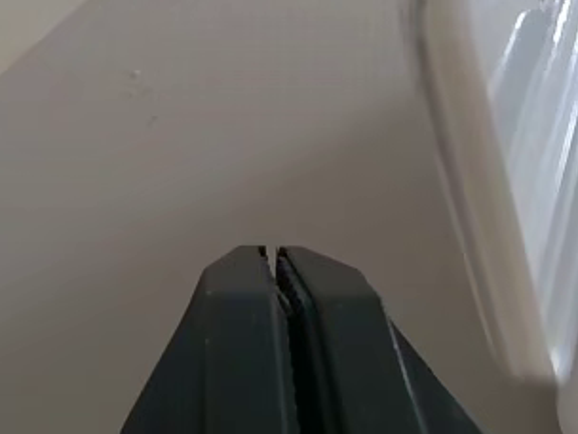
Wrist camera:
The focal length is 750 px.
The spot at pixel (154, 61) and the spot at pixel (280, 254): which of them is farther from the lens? The spot at pixel (154, 61).
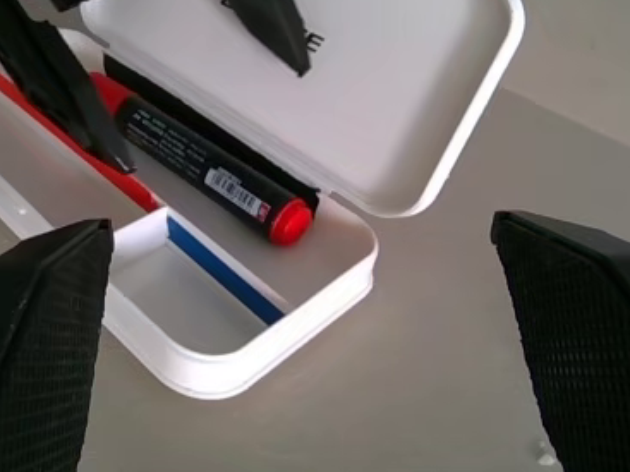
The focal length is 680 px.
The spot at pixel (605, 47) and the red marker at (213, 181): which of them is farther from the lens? The spot at pixel (605, 47).
